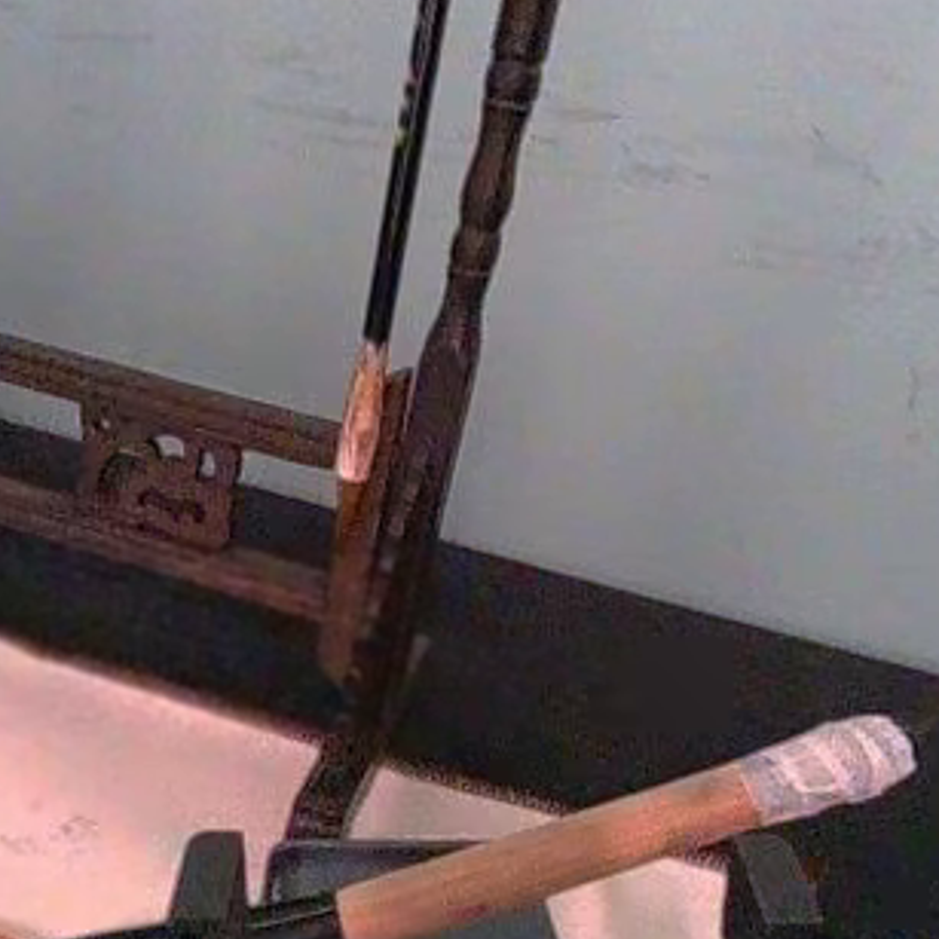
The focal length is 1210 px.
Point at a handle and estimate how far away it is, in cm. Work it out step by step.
Location: (845, 763)
Edges: (339, 922), (908, 742)
Span in pixels = sqrt((908 - 339)**2 + (922 - 742)**2) = 597 px
Actual span ~ 11.4 cm
Depth = focal length * actual span / span in pixels = 1210 * 11.4 / 597 = 23.1 cm
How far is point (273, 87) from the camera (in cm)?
46.2
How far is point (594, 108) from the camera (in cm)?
43.6
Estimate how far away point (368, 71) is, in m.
0.451
